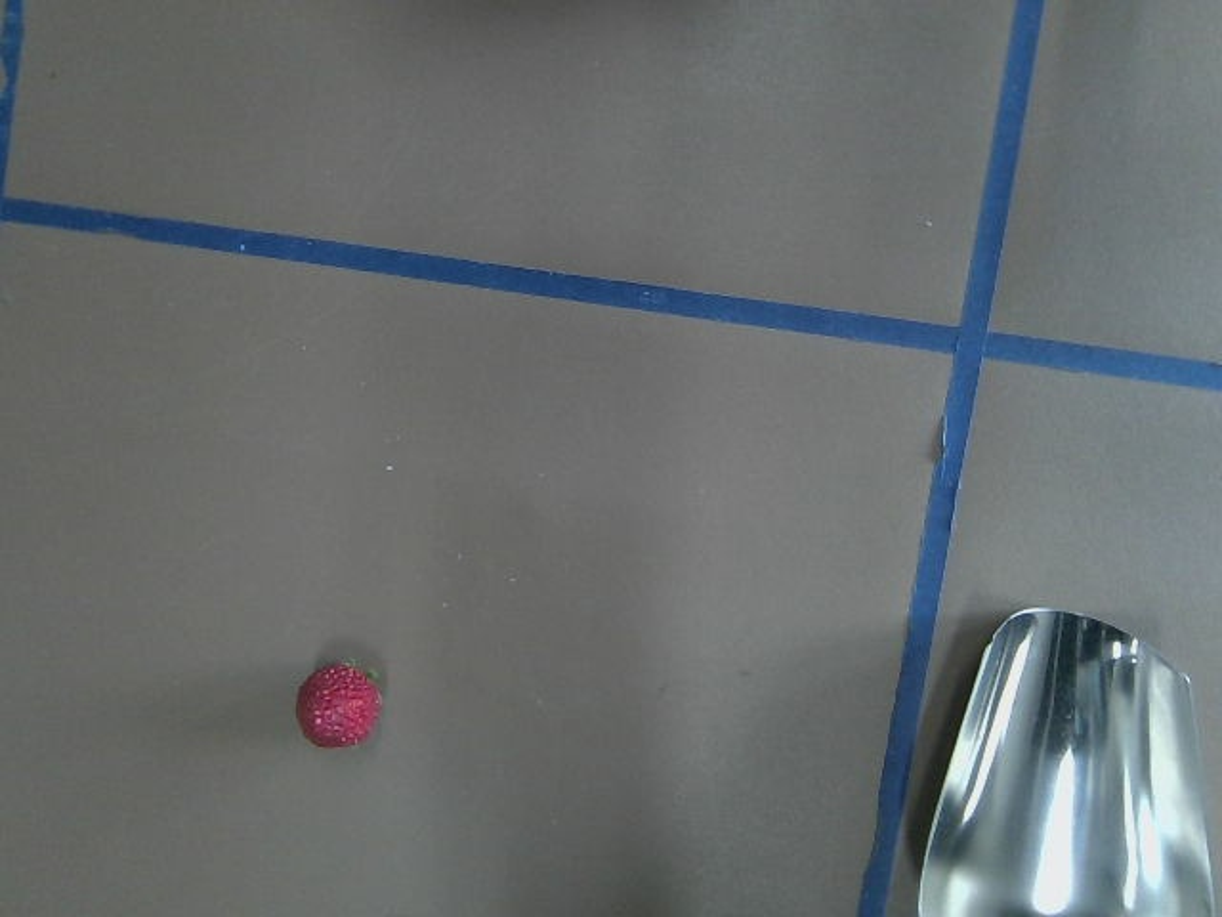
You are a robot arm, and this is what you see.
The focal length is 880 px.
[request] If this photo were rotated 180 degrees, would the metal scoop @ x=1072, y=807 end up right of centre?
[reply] no
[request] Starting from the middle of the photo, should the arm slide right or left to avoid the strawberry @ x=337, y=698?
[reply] right
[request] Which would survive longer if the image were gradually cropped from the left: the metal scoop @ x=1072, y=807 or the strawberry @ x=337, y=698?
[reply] the metal scoop
